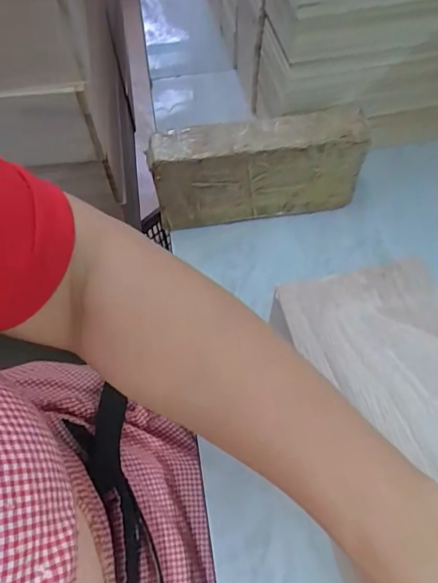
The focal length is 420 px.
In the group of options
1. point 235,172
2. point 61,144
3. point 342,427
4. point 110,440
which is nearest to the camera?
point 342,427

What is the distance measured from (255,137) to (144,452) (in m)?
0.310

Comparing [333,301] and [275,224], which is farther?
[275,224]

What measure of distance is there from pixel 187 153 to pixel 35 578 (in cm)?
33.0

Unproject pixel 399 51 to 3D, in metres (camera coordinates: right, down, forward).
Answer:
(0.169, -0.225, 0.394)

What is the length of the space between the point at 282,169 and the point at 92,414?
29.1 cm

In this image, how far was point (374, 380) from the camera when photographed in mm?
298

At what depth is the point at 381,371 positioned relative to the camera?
11.82 inches

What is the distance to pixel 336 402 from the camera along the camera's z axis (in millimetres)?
200

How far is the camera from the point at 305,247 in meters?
0.458

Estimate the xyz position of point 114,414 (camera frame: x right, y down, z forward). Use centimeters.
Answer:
(-9.4, 11.1, 38.1)

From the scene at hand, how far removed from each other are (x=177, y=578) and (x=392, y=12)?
1.619 feet

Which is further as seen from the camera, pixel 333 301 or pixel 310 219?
pixel 310 219

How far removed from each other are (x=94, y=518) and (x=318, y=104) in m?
0.420

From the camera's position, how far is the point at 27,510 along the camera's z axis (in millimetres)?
163

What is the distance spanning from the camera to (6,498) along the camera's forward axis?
156 millimetres

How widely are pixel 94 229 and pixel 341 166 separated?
29.6cm

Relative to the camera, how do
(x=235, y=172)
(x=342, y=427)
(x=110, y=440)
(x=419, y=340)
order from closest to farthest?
(x=342, y=427)
(x=419, y=340)
(x=110, y=440)
(x=235, y=172)

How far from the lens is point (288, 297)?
12.95 inches

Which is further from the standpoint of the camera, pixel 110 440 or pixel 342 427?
pixel 110 440

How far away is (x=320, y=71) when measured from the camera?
1.300 feet

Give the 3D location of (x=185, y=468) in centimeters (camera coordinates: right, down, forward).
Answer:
(-3.1, 16.5, 39.2)

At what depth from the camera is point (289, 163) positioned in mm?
406
